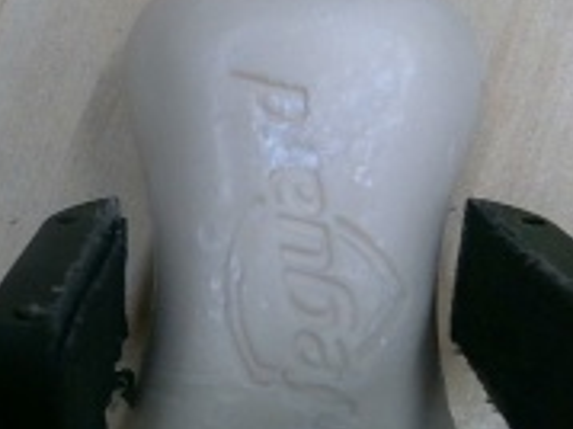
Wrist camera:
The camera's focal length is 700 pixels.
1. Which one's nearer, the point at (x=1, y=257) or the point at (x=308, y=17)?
Should be the point at (x=308, y=17).
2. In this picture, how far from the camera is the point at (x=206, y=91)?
Its depth is about 79 mm.
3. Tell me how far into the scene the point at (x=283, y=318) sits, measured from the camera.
Roughly 76 mm.
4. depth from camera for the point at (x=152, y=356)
About 80 mm from the camera.
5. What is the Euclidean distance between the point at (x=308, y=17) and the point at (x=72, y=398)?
~49 mm
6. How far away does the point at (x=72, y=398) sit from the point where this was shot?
It's roughly 69 mm from the lens.
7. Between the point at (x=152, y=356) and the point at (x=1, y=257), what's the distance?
approx 49 mm
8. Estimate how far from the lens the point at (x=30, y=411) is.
Close to 66 mm.
